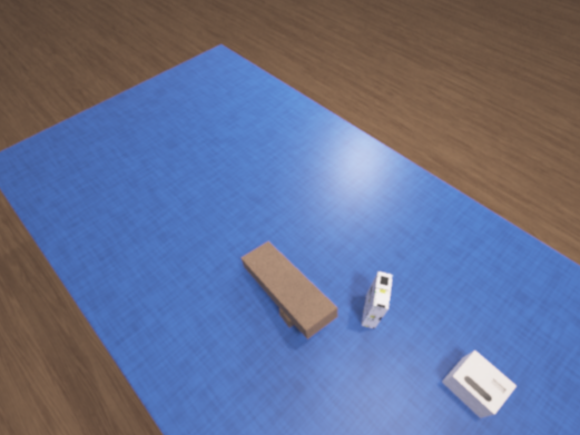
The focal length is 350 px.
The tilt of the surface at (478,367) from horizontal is 0°.
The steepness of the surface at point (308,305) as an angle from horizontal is 14°.
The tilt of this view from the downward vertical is 37°.
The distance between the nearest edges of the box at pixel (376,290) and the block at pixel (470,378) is 13.2 centimetres.
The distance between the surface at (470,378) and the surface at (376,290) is 19.4 centimetres.
